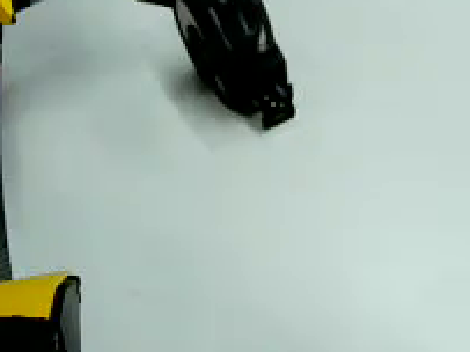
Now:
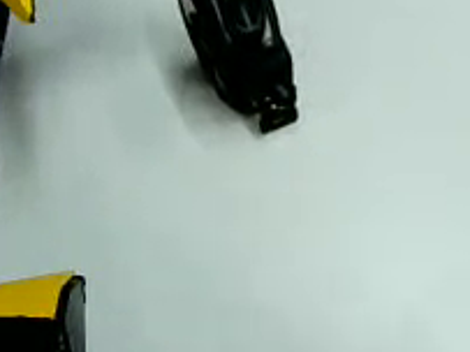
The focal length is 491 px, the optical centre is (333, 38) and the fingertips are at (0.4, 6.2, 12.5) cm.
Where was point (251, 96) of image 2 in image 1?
[251, 96]
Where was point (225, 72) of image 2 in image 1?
[225, 77]
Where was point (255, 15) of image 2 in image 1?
[252, 22]
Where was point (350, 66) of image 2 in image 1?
[340, 70]
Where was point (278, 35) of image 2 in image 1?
[272, 41]
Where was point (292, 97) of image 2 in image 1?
[289, 95]
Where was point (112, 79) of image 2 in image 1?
[113, 90]
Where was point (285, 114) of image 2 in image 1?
[285, 111]
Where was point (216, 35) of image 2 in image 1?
[216, 43]
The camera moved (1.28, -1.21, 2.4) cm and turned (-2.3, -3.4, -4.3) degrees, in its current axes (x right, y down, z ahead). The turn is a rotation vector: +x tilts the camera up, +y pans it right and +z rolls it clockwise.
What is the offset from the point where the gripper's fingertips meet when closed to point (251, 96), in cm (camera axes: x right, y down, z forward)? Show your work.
Match in image 1: (251, 96)
Lens distortion: small
Without the rotation = (251, 96) rotated by (2.3, 3.4, 4.3) degrees = (278, 71)
Disparity in x = 278 − 251 = 27 px
Pixels from centre = 278 − 333 = -55 px
Depth = (focal length × move right − pixels from centre × move ahead) ÷ disparity = (491 × 1.28 − (-55) × 2.4) ÷ 27 = (628.48 − (-132)) ÷ 27 = 760.48 ÷ 27 = 28.2 cm
Right of the camera = (x − centre x) × depth ÷ focal length = (251 − 333) × 28.2 ÷ 491 = -4.7 cm
Down from the camera = (y − centre y) × depth ÷ focal length = (96 − 38) × 28.2 ÷ 491 = 3.3 cm
Offset = (right, down, depth) − fingertips = (-4.7, 3.3, 28.2) − (0.4, 6.2, 12.5) = (-5.1, -2.9, 15.7) cm
Between the fingers? no
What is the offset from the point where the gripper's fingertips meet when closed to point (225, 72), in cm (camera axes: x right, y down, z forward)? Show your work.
Match in image 1: (225, 77)
Lens distortion: small
Without the rotation = (225, 77) rotated by (2.3, 3.4, 4.3) degrees = (254, 50)
Disparity in x = 254 − 225 = 29 px
Pixels from centre = 254 − 333 = -79 px
Depth = (focal length × move right − pixels from centre × move ahead) ÷ disparity = (491 × 1.28 − (-79) × 2.4) ÷ 29 = (628.48 − (-189.6)) ÷ 29 = 818.08 ÷ 29 = 28.2 cm
Right of the camera = (x − centre x) × depth ÷ focal length = (225 − 333) × 28.2 ÷ 491 = -6.2 cm
Down from the camera = (y − centre y) × depth ÷ focal length = (72 − 38) × 28.2 ÷ 491 = 2.0 cm
Offset = (right, down, depth) − fingertips = (-6.2, 2.0, 28.2) − (0.4, 6.2, 12.5) = (-6.6, -4.2, 15.7) cm
Between the fingers? no
